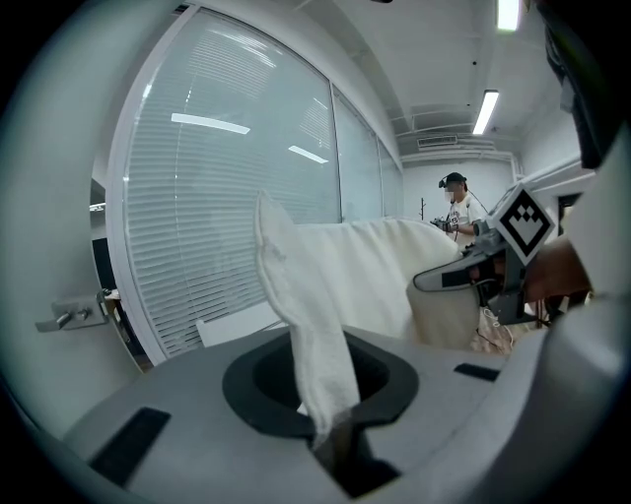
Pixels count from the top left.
Does the point at <193, 193> appear deeper in the image than the point at <242, 231>? (yes/no) -> No.
Does the point at <349, 238> appear deeper in the image than the point at <367, 147>? (yes/no) -> No.
Does the point at <404, 177> appear deeper in the image than the point at <185, 237>? (yes/no) -> Yes.
does the point at <393, 187> sit further than 60 in away from the lens
(yes/no) -> Yes.
Between the point at <349, 238> and the point at <393, 187>, what's the distance (inches)? -> 110.3 in.
